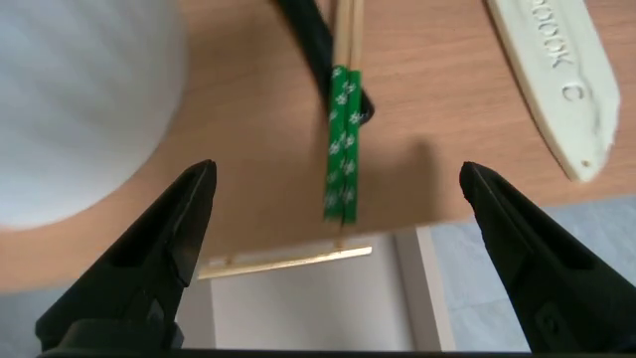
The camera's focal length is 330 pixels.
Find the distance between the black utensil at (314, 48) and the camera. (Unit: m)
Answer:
Approximately 0.162 m.
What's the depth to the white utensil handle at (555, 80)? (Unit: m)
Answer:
Around 0.156 m.
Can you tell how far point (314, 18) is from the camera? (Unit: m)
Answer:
Approximately 0.164 m.
